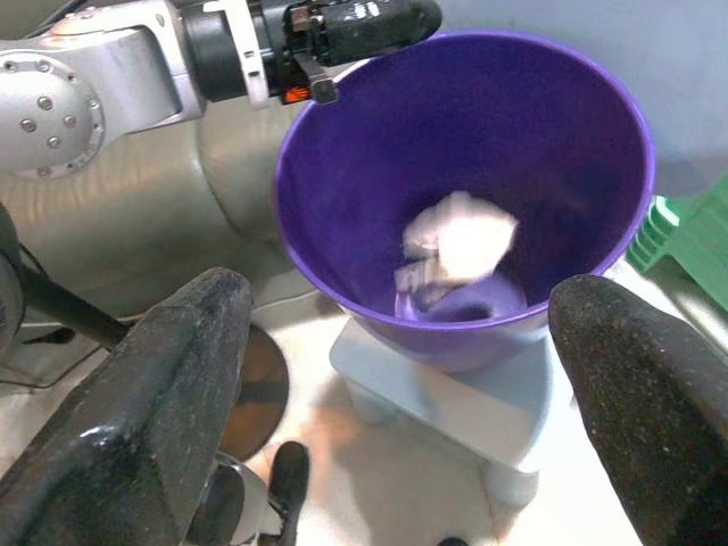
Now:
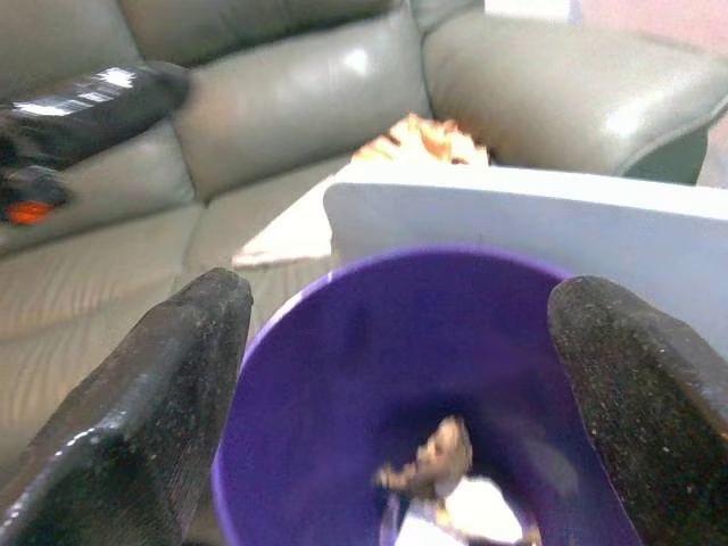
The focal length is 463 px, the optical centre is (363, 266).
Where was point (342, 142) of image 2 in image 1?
out of view
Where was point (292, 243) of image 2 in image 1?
hidden
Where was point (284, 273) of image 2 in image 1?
hidden
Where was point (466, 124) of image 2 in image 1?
out of view
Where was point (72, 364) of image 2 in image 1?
[116, 147]
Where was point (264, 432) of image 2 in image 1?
[309, 185]
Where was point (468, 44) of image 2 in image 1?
out of view
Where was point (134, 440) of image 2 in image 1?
on the gripper
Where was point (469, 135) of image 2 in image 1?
out of view
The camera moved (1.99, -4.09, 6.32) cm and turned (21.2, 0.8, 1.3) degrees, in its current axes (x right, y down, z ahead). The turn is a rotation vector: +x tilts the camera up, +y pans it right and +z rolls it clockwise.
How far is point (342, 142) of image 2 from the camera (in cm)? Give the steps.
Same point in image 1: out of view, so can't triangulate
Depth by eye ≈ 91.5 cm
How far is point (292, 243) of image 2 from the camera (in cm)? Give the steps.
Same point in image 1: hidden, so can't triangulate
Depth by eye ≈ 71.6 cm
